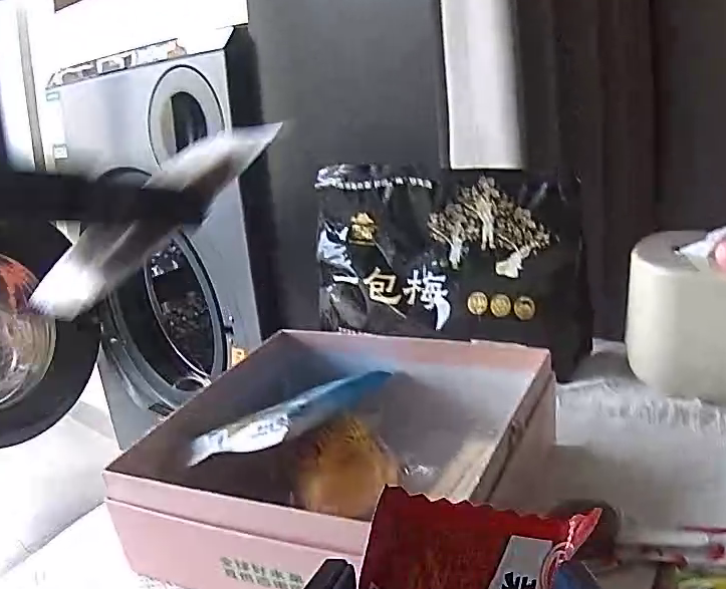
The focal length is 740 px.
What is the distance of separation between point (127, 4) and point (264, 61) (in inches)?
15.34

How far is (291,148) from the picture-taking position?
95.8cm

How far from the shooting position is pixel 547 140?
67.2cm

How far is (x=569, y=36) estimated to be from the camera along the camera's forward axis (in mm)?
687

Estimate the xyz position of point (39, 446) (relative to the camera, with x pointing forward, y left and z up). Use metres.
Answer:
(1.707, 0.809, -0.348)

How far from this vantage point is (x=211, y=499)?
341 millimetres

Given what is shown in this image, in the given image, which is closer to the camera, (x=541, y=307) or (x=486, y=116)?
(x=541, y=307)

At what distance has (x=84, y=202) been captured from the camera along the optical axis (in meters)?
0.225

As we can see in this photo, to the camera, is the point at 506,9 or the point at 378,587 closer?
the point at 378,587

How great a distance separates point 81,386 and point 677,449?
1.263 m

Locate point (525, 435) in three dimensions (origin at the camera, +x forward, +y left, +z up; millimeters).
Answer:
(398, -89, -77)

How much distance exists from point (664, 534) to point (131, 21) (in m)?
1.133

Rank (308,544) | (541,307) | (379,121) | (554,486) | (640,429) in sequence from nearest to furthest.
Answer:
(308,544)
(554,486)
(640,429)
(541,307)
(379,121)

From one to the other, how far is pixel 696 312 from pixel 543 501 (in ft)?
0.582

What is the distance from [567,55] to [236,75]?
46.2 cm

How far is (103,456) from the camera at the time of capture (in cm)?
161.3

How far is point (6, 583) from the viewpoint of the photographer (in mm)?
390

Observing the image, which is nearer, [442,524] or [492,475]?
[442,524]

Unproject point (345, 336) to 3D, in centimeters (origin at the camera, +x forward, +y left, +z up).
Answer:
(51.2, 1.2, -2.9)

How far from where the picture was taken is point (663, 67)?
86.9 cm

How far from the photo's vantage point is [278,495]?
38.9cm

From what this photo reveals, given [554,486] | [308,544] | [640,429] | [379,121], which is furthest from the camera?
[379,121]

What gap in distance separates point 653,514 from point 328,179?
15.32 inches
